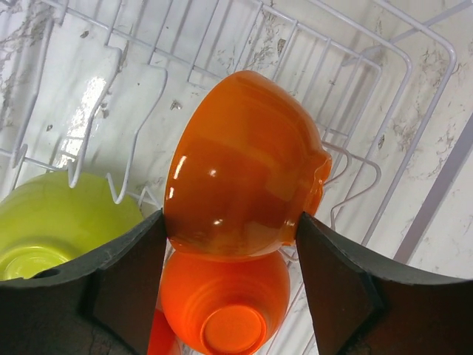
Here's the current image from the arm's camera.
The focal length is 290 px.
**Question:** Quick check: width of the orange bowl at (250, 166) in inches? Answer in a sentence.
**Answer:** Measured across, the orange bowl at (250, 166) comes to 3.0 inches.

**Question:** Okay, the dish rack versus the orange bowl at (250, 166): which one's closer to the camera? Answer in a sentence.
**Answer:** The dish rack and the orange bowl at (250, 166) differ in depth, and the closer of them is the orange bowl.

